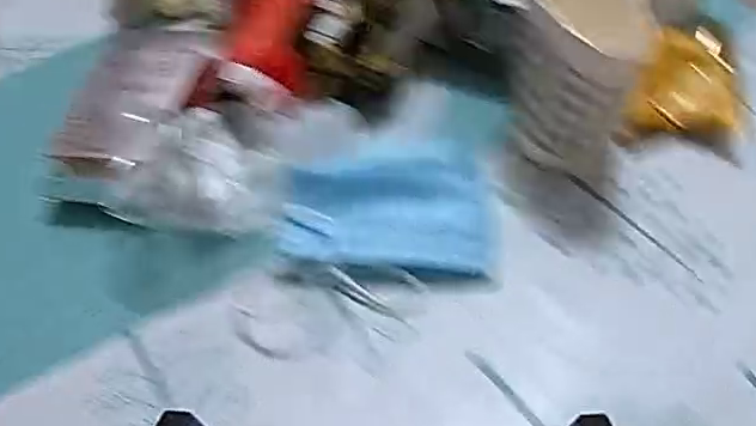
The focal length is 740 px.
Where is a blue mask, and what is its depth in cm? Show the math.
Position in the image: (410, 207)
Edge pixels: (289, 201), (492, 211)
Apparent size = √((492 − 289)² + (211 − 201)²) = 203 px
Physical size ≈ 8.8 cm
Distance = focal length × physical size / apparent size = 740 × 8.8 / 203 = 32.1 cm
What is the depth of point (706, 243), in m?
0.318
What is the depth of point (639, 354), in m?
0.281
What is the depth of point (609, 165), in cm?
35.2
